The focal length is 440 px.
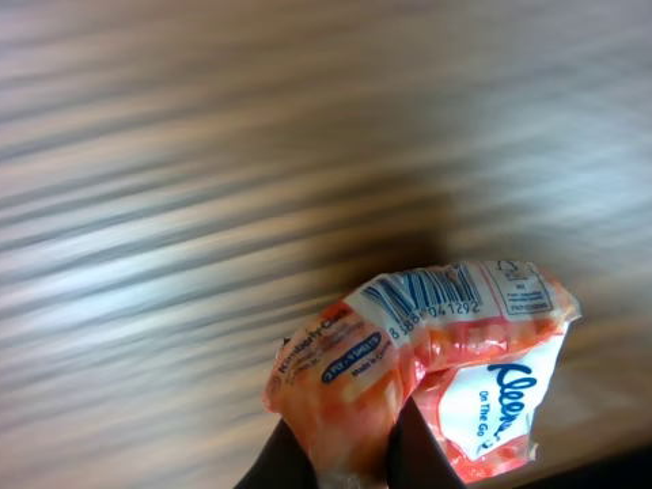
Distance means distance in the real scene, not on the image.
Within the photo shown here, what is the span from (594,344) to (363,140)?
11.8 centimetres

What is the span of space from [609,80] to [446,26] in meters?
0.044

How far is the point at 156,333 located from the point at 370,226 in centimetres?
6.6

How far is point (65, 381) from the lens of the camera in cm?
13.0

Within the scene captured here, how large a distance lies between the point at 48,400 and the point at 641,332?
19.7 cm

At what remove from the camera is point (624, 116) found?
10.4 cm

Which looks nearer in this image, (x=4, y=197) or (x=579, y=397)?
(x=4, y=197)

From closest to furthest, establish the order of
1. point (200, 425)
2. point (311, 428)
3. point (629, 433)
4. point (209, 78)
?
point (311, 428)
point (209, 78)
point (200, 425)
point (629, 433)

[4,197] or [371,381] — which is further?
[4,197]

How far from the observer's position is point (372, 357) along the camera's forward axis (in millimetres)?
76

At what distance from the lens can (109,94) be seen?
90mm

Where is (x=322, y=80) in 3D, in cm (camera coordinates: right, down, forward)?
(-0.1, -3.4, 9.2)

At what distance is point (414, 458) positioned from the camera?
62mm

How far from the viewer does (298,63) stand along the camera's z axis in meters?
0.090

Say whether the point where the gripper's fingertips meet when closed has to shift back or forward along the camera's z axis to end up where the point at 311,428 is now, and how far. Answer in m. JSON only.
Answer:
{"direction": "back", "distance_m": 0.026}

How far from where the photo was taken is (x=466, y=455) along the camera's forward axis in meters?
0.103

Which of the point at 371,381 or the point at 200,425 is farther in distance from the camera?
the point at 200,425

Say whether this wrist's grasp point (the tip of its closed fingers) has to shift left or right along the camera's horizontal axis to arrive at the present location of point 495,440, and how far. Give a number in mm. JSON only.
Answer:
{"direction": "right", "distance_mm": 34}

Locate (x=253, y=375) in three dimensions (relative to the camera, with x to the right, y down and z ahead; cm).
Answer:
(-2.2, 4.1, 13.9)

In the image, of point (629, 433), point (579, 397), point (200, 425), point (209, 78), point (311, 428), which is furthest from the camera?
point (629, 433)

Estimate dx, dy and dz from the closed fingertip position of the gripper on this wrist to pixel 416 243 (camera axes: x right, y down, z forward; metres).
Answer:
(0.018, -0.035, 0.023)

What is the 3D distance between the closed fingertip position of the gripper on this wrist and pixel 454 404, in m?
0.022

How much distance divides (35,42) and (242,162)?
0.139 feet

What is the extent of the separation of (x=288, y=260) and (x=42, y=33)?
6.8 centimetres

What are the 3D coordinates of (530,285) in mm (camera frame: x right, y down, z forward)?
(45, 9, 94)

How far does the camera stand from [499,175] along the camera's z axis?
10.9 centimetres

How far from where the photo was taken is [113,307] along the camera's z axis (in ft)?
0.388
